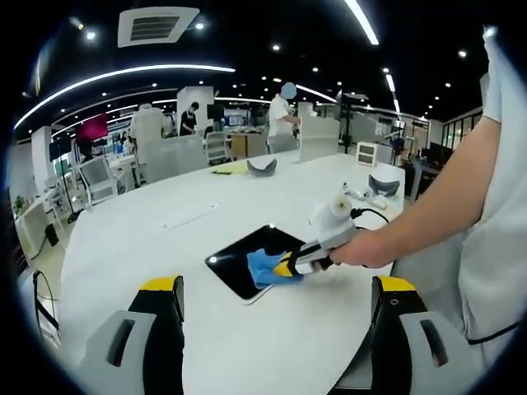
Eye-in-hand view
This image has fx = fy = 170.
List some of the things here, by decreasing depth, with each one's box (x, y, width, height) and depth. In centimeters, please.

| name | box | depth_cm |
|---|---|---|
| white office chair | [205, 132, 25, 32] | 296.7 |
| white office chair | [268, 134, 30, 20] | 176.0 |
| yellow paper | [212, 161, 35, 13] | 116.6 |
| gray curved object | [247, 159, 30, 18] | 99.3 |
| gray curved object | [369, 175, 31, 23] | 74.9 |
| black tablet | [206, 225, 99, 75] | 37.7 |

